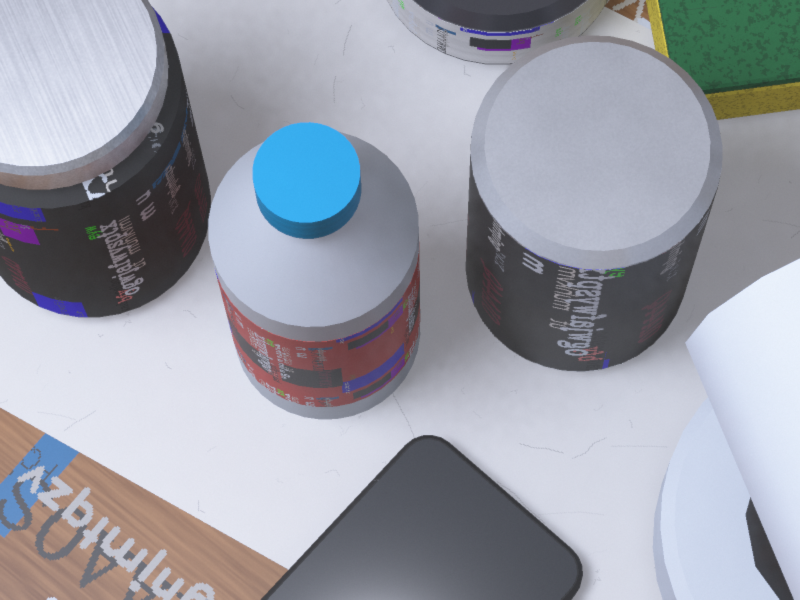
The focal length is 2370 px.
What's the depth of the can @ (588, 200) in this frame? Use cm. A rough figure will do. Answer: 69 cm
For this image, determine the depth of the bottle @ (319, 270). Use cm. A rough figure will do. Answer: 67 cm
What is the depth value of the point at (233, 327)? Use cm. A rough figure will do. Answer: 74 cm
Checking: how far is the point at (152, 249) from my camera right now? Use cm. A rough figure will do. Answer: 75 cm
does the point at (132, 125) sit further than 40 cm away from the lens
Yes or no? Answer: yes
Distance from the bottle @ (319, 270) to the can @ (588, 200)? Use cm. A rough figure will do. Answer: 8 cm
Compute the depth of the point at (218, 547) in camera coordinates. Use cm. A rough figure will do. Answer: 77 cm
